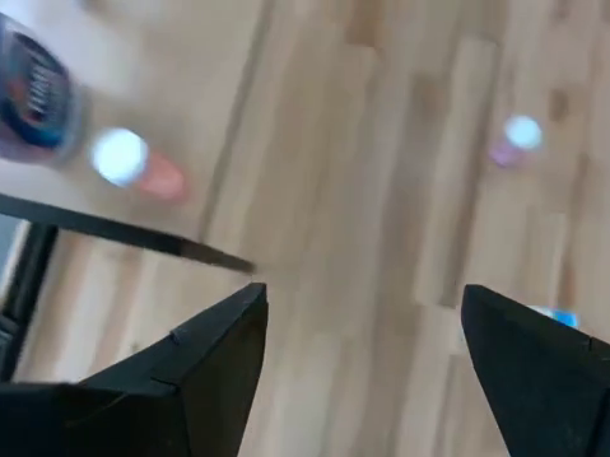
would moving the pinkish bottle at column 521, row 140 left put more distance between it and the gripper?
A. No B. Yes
A

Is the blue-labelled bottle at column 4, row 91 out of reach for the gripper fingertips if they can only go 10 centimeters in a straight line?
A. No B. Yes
B

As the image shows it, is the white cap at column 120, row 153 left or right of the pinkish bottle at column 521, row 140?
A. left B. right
A

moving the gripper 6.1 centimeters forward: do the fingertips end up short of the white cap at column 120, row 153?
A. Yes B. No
A

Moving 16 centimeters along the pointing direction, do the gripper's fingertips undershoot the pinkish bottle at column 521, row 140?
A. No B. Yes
B

